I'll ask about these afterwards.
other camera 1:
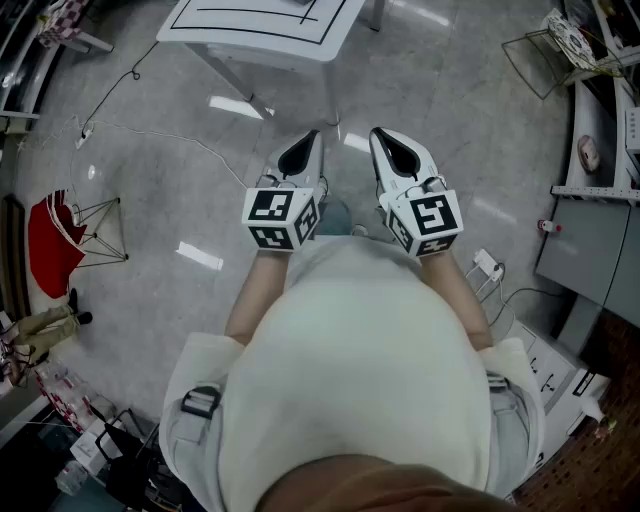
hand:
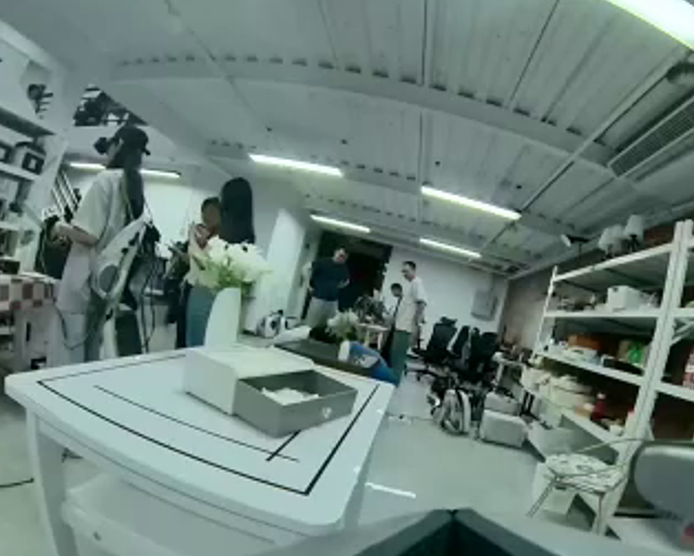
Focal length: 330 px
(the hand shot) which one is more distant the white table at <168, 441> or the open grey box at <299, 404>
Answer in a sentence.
Between the white table at <168, 441> and the open grey box at <299, 404>, the greater distance from the camera belongs to the open grey box.
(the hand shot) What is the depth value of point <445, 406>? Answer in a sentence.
The photo places point <445, 406> at a depth of 2.81 m.
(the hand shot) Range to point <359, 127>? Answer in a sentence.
Point <359, 127> appears at a camera distance of 3.36 m.
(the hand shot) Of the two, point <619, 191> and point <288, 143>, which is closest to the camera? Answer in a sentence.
From the camera's viewpoint, the closer of point <619, 191> and point <288, 143> is point <619, 191>.
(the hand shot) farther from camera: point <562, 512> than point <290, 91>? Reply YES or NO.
NO.
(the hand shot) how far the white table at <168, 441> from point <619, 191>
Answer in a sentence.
The direct distance between the white table at <168, 441> and point <619, 191> works out to 3.60 m.
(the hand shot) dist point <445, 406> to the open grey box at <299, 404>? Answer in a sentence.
The open grey box at <299, 404> lies at a distance from point <445, 406> of about 2.67 m.
